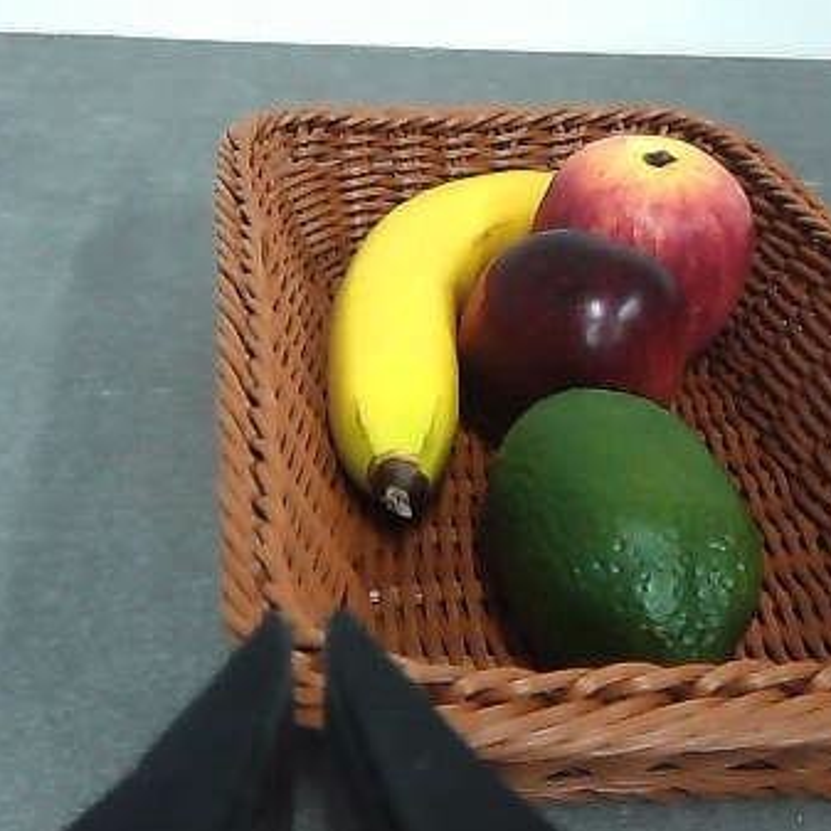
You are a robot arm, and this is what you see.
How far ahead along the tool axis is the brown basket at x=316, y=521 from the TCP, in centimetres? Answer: around 12.9 cm
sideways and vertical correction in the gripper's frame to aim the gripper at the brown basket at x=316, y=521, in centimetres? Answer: 0.1 cm to the right / 5.3 cm down
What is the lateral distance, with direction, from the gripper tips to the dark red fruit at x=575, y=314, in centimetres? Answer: 6.9 cm to the right
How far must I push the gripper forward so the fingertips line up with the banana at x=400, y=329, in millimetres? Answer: around 192 mm
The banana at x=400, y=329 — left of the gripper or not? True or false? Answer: false
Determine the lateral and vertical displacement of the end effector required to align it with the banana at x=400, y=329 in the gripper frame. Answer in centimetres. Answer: 2.5 cm to the right / 2.6 cm down
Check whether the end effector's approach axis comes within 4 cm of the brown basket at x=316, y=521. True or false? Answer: false
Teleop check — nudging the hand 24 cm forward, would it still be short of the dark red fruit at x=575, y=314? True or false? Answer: false
